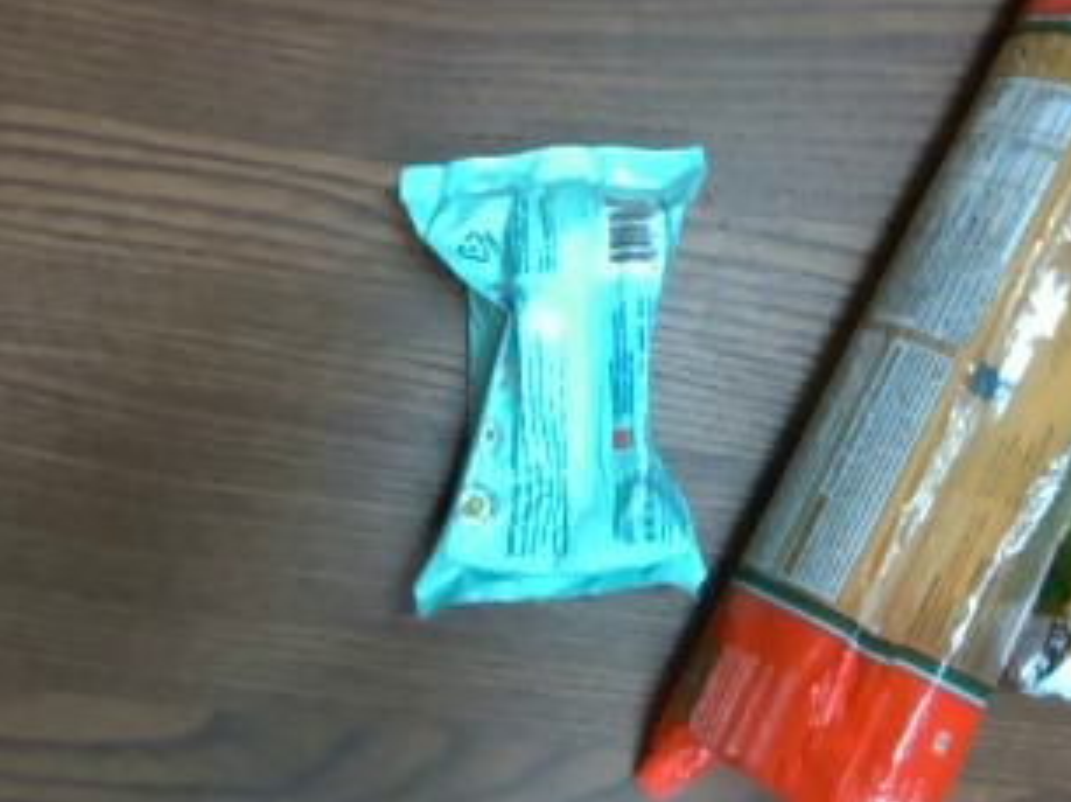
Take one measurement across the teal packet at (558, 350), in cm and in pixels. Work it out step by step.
Real size ≈ 12.4 cm
Opposite edges: (551, 148), (567, 596)
Apparent size = √((567 − 551)² + (596 − 148)²) = 448 px
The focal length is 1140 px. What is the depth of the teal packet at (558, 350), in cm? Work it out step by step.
Depth = focal length × real size ÷ apparent size = 1140 × 12.4 ÷ 448 = 31.6 cm
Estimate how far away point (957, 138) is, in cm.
33.5
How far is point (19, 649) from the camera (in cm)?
31.9
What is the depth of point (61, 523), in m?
0.320
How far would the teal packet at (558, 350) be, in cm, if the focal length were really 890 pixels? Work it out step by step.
Depth = focal length × real size ÷ apparent size = 890 × 12.4 ÷ 448 = 24.6 cm
